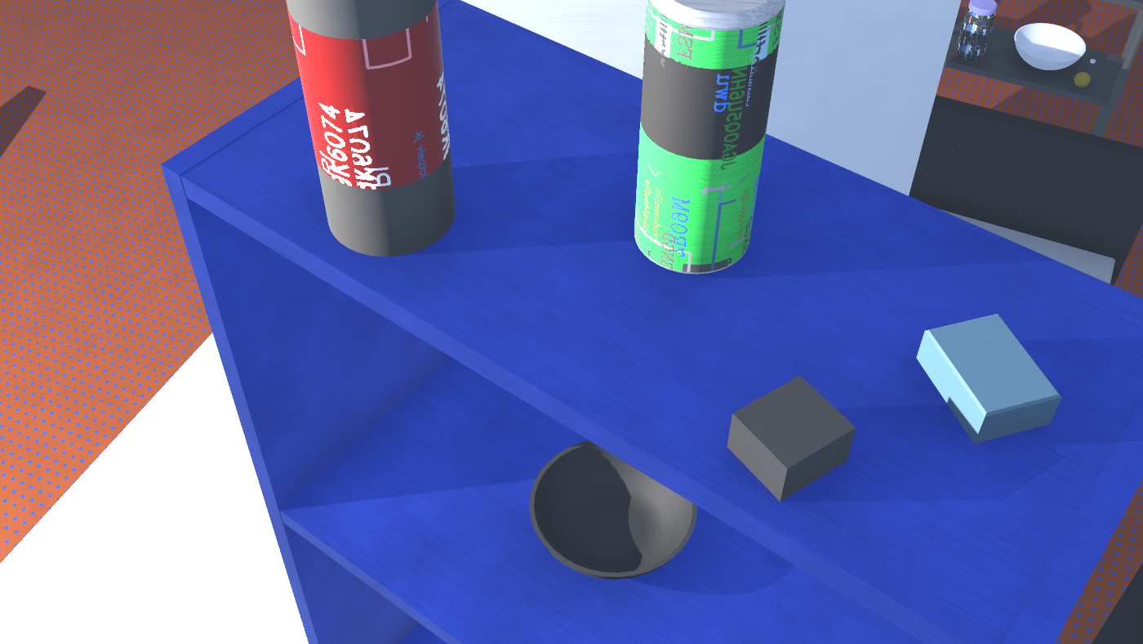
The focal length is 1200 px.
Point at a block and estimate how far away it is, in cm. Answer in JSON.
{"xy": [987, 378], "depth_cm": 47.5}
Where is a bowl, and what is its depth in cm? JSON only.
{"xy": [607, 515], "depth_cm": 78.6}
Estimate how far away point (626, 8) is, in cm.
88.1
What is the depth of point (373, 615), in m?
0.974
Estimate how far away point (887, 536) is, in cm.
44.6
